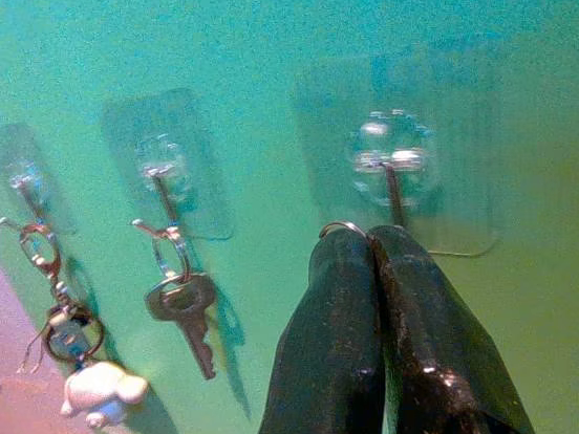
the plush charm @ x=101, y=388 width estimate: 35 mm
camera depth of the small key @ x=183, y=304: 168 mm
depth to the plush charm @ x=101, y=388: 229 mm
